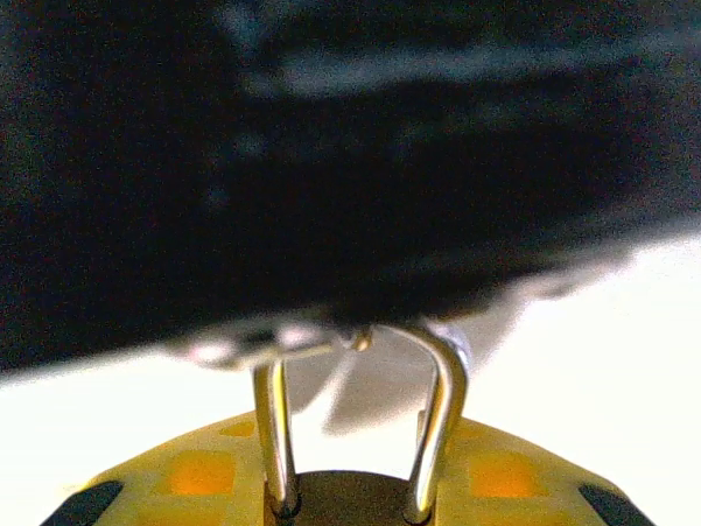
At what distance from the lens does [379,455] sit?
10.3cm

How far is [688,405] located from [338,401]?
94 millimetres

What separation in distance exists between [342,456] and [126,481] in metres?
0.05

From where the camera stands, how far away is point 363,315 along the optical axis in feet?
0.34

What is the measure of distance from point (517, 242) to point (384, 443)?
0.06 metres

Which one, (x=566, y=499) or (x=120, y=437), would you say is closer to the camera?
(x=566, y=499)

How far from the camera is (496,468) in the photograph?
0.07m

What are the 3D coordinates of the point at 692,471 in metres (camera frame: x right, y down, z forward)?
(0.090, 0.055, 0.121)

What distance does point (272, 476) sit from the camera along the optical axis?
69 mm

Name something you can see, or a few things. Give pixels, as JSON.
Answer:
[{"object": "dark painted box", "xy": [329, 135]}]

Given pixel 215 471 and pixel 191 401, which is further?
pixel 191 401

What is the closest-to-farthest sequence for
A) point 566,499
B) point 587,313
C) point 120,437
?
point 566,499 → point 120,437 → point 587,313

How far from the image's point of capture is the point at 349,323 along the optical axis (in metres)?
0.10

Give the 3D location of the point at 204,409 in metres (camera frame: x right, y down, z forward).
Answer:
(-0.031, 0.031, 0.097)

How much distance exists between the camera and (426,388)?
0.11m

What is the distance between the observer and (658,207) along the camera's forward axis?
0.12 m

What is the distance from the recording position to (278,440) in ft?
0.25
